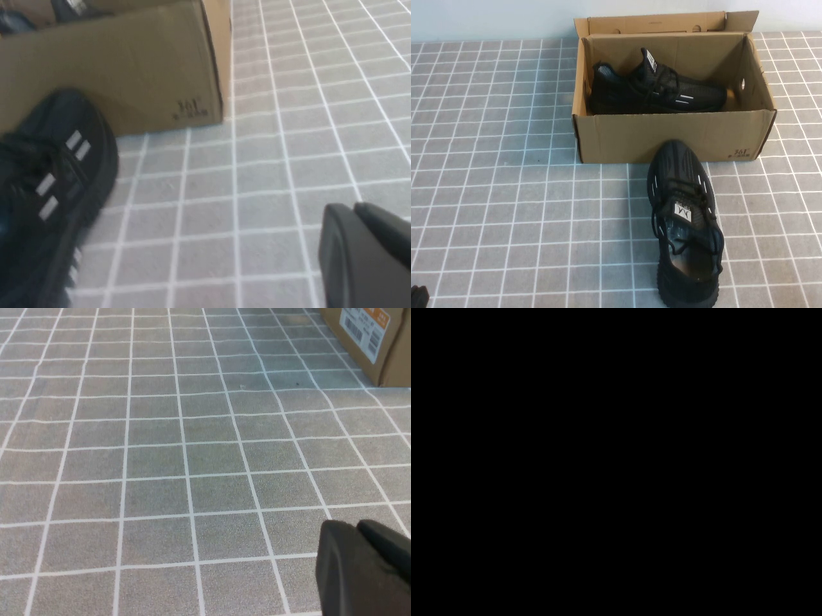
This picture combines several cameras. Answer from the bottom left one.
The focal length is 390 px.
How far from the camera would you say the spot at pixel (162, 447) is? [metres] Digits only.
0.323
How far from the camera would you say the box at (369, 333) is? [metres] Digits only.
0.406
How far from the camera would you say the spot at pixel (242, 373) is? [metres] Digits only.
0.416
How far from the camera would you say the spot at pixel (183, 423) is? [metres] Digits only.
0.348
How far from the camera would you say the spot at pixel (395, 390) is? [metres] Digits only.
0.402
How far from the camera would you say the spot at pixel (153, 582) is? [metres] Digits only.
0.233
